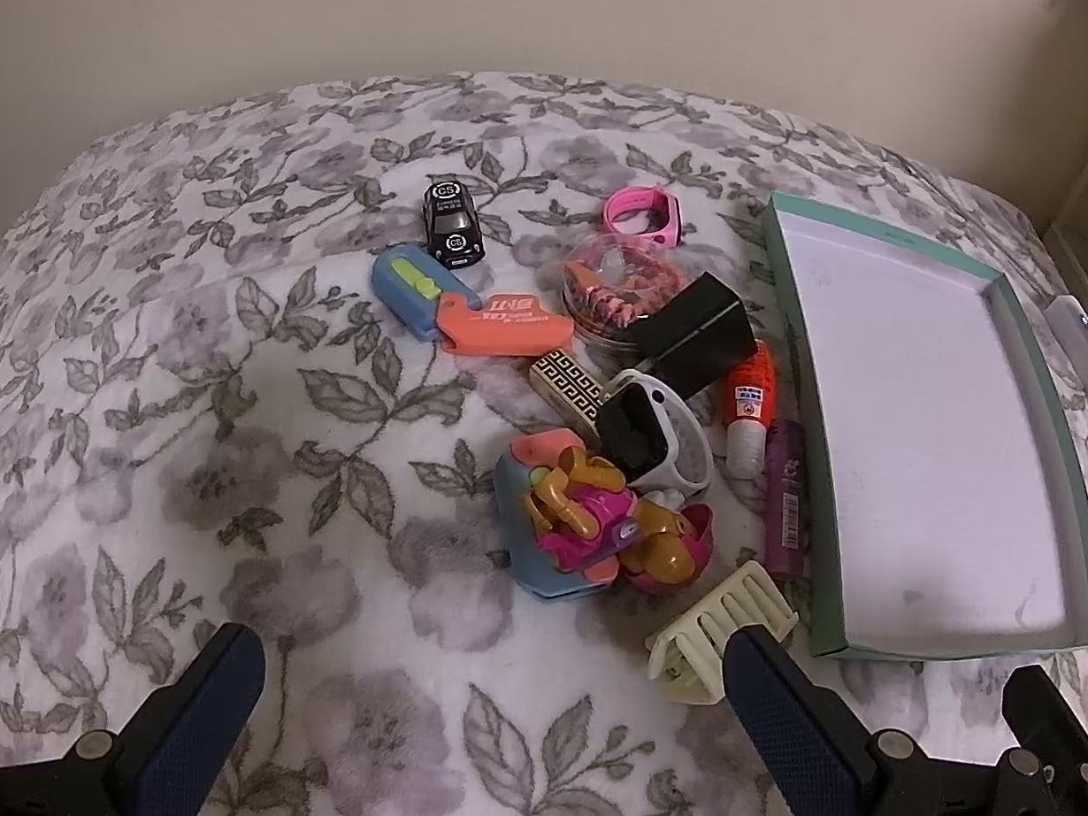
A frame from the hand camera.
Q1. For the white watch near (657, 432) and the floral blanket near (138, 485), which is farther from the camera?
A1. I think the floral blanket.

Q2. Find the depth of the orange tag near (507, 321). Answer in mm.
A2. 265 mm from the camera.

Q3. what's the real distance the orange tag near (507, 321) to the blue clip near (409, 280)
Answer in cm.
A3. That's roughly 7 cm.

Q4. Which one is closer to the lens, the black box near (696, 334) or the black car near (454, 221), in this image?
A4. The black box is closest.

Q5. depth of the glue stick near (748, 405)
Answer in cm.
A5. Around 24 cm.

